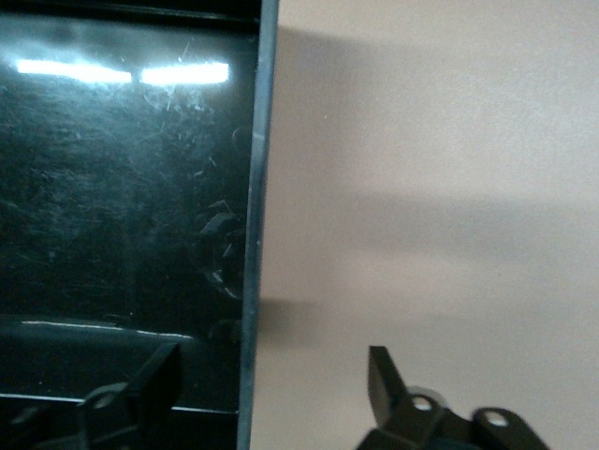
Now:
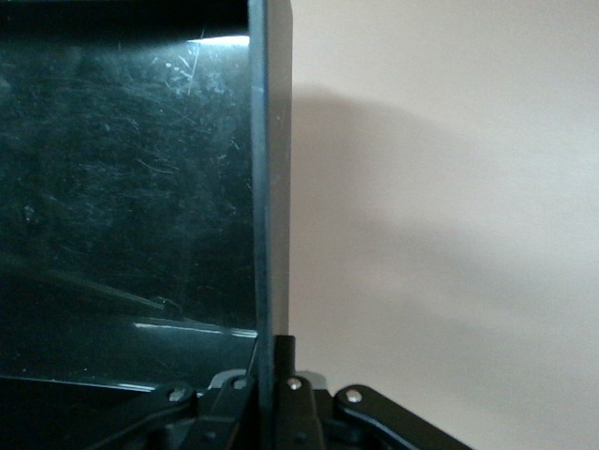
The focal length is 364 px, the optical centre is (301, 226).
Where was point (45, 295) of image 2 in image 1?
out of view
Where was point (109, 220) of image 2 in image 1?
moved
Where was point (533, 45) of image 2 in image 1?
out of view
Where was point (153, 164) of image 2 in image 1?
moved
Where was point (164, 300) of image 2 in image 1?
moved
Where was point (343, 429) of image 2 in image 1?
on the gripper
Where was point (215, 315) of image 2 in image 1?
moved
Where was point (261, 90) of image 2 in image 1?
moved
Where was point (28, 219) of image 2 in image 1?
out of view
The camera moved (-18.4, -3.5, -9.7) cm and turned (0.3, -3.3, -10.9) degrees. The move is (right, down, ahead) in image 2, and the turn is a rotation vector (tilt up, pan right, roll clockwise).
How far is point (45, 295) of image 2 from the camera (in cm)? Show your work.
Same point in image 1: out of view, so can't triangulate
Estimated depth ~ 22.6 cm
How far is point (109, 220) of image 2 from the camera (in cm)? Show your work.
Same point in image 1: it moved, so can't triangulate
Estimated depth ~ 21.0 cm
